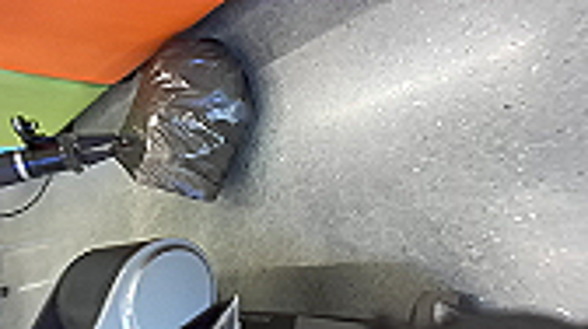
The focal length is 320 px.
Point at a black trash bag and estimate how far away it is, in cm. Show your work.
Position in the image: (187, 117)
Opposite edges: (166, 187), (212, 40)
Size in pixels = √((212 − 166)² + (187 − 40)²) = 154 px
True size ≈ 29.7 cm
Distance = focal length × true size / size in pixels = 320 × 29.7 / 154 = 61.7 cm
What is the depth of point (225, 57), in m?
0.62
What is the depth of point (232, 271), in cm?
74.6
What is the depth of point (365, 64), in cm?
55.3
